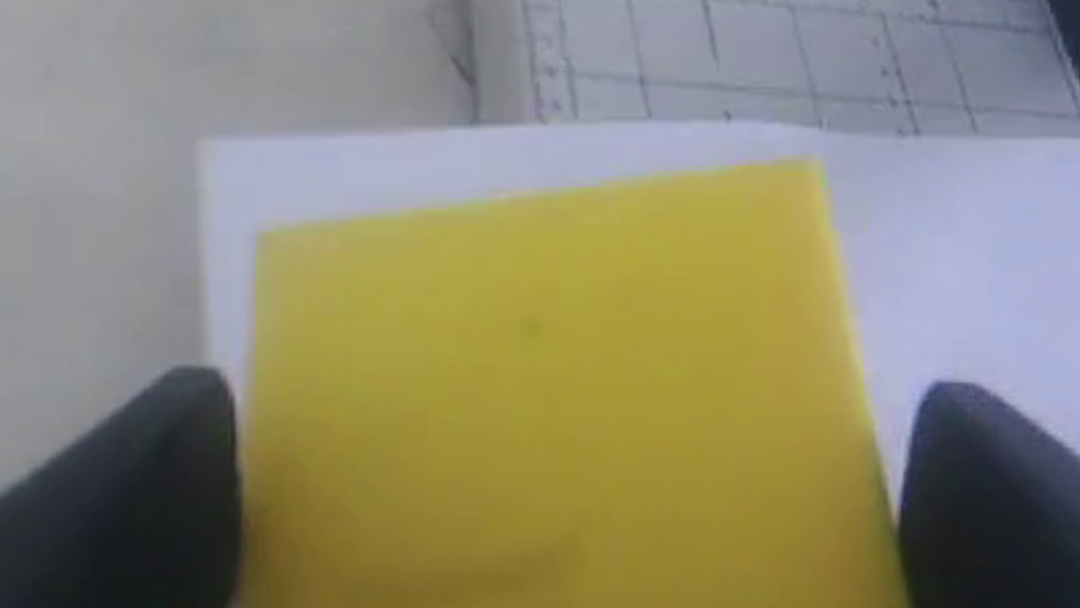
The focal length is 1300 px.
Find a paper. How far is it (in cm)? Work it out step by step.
Location: (557, 446)
Edges: (248, 556), (883, 495)
Size in the image = √((883 - 248)² + (556 - 495)²) = 638 px
Actual size ≈ 5.7 cm
Depth = focal length · actual size / size in the image = 1300 · 5.7 / 638 = 11.6 cm
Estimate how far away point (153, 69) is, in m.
0.33
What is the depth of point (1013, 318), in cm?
33.0
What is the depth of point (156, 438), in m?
0.10
